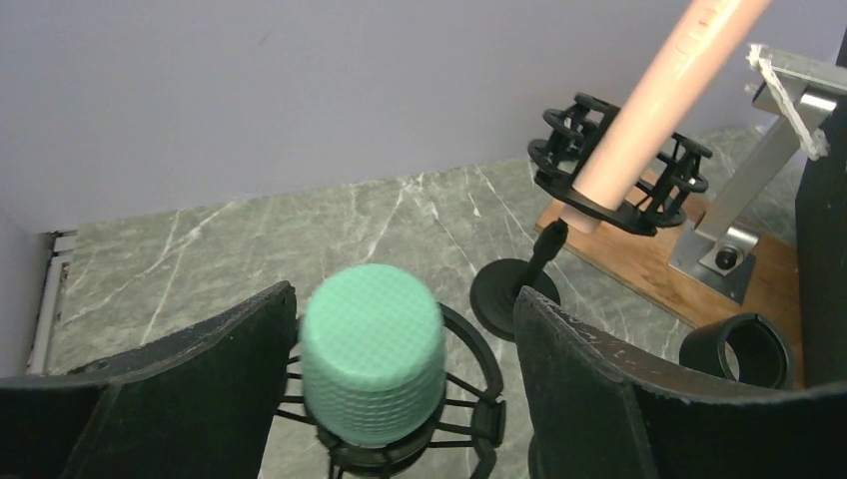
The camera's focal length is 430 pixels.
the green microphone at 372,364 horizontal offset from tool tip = left 0.6cm
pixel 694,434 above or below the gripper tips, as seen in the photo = below
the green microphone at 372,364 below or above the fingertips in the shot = below
